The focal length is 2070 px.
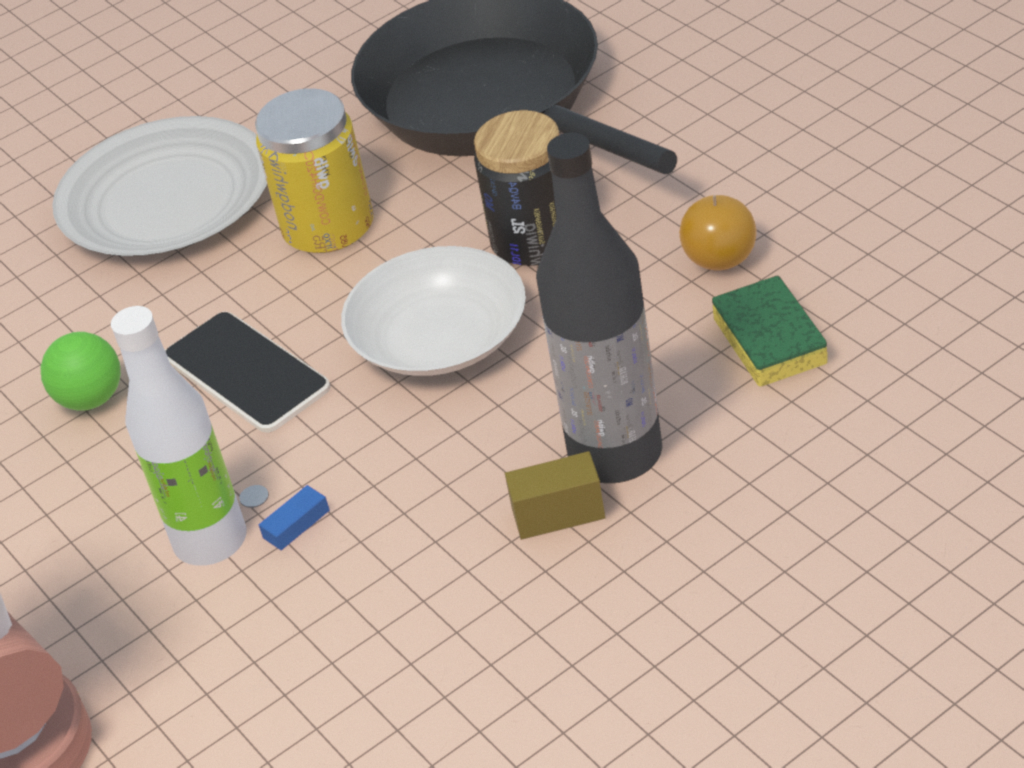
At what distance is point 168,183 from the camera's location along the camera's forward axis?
198.0cm

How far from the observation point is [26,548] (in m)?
1.656

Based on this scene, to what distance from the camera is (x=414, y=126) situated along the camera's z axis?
1.991 m

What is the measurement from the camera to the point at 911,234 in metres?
1.780

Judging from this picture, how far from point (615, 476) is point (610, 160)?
0.413m

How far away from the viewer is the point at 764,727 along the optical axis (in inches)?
56.21

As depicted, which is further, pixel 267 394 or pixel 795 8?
pixel 795 8

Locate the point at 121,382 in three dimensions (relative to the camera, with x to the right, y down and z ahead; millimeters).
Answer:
(-337, -1, 1786)

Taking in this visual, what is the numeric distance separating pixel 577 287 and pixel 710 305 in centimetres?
29.1

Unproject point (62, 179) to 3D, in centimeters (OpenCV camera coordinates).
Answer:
(-42.9, -19.5, 197.6)

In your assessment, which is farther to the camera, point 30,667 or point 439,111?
point 439,111

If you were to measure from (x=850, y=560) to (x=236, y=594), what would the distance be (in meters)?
0.465

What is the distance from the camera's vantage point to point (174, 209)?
6.393 ft

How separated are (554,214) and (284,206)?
246 mm

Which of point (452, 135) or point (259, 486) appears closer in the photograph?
point (259, 486)

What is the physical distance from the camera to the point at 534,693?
4.847 ft

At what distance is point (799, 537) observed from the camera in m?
1.549

